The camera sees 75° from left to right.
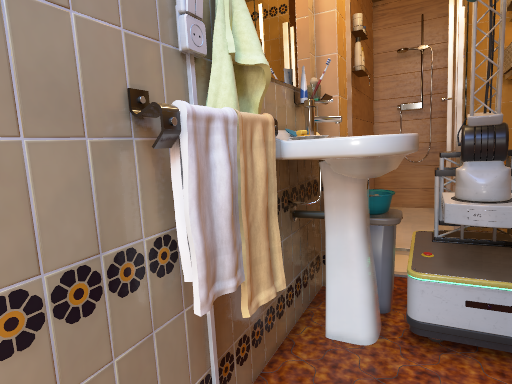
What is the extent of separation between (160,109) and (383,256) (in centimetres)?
118.9

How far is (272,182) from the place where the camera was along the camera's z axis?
1005mm

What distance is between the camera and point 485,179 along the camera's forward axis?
124.2cm

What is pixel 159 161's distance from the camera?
2.316 feet

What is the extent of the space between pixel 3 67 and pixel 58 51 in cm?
8.9

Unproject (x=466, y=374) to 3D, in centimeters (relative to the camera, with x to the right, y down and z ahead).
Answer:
(68.5, 59.4, 108.7)

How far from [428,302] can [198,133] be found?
3.461 ft

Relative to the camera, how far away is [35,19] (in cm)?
48.0

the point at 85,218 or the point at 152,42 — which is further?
the point at 152,42

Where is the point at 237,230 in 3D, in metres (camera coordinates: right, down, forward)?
(-0.046, 0.096, 0.832)

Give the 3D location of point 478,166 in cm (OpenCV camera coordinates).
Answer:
(84.6, -9.7, 127.0)

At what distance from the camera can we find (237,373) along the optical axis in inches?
39.66

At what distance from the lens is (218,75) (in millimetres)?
848

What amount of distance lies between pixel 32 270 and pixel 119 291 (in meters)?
0.168

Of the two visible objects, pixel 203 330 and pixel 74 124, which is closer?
pixel 74 124

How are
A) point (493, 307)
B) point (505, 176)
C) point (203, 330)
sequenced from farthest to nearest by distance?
point (505, 176) > point (493, 307) > point (203, 330)

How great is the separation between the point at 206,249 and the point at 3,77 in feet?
1.445

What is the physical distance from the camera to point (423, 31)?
3282 millimetres

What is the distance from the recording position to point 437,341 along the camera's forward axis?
1244 millimetres

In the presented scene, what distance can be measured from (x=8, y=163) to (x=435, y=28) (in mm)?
3852

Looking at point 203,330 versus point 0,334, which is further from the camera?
point 203,330

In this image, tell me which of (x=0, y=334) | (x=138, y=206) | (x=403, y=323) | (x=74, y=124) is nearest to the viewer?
(x=0, y=334)

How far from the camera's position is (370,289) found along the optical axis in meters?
1.279
